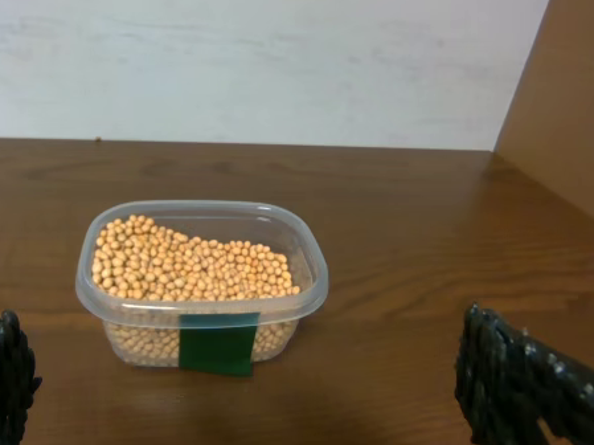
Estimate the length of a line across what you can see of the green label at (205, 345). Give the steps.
Actual size ≈ 4.6 cm
Edge pixels: (179, 345), (253, 345)
Size in pixels = 253 − 179 = 74 px
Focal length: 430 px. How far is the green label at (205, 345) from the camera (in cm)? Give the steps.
Depth = focal length × actual size / size in pixels = 430 × 4.6 / 74 = 26.7 cm
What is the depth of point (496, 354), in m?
0.077
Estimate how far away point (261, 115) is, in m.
0.612
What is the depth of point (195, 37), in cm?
54.3
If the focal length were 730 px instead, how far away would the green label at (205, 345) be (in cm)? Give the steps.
Depth = focal length × actual size / size in pixels = 730 × 4.6 / 74 = 45.4 cm
